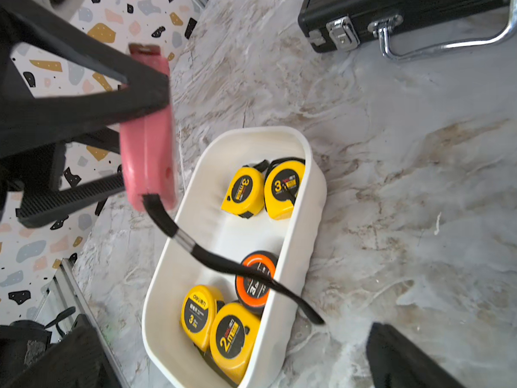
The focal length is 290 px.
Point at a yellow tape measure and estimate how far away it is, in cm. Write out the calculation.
Pixel: (285, 174)
Edges: (274, 218), (289, 158)
Size in pixels = √((289 - 274)² + (218 - 158)²) = 62 px
Real size ≈ 6.4 cm
Depth = focal length · real size / size in pixels = 290 · 6.4 / 62 = 29.9 cm
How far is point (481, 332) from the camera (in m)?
0.19
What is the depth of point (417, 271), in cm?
22.8
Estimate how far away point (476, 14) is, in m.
0.28
